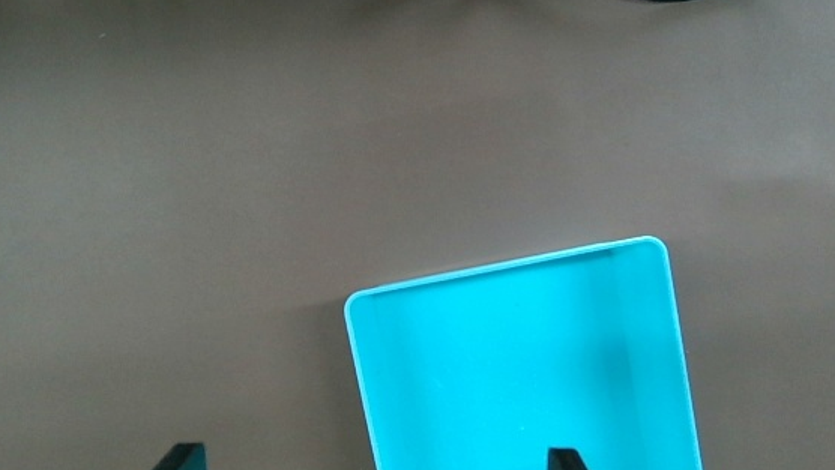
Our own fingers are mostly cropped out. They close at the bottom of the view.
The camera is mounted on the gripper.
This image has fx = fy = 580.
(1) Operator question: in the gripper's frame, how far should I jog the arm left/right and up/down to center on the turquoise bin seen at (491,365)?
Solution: right 7.9cm; down 8.8cm
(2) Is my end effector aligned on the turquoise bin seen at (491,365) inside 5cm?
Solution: no
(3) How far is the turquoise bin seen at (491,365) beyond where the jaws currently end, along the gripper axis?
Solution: 35.4cm
